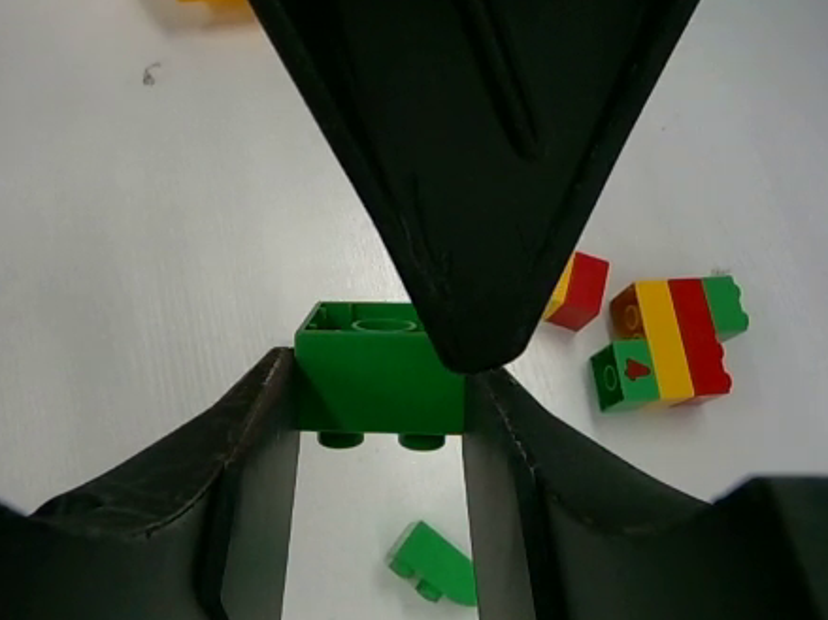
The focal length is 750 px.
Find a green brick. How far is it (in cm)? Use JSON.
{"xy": [623, 389], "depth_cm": 36.8}
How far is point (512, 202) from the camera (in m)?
0.10
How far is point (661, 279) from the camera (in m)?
0.43
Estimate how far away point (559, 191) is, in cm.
9.9
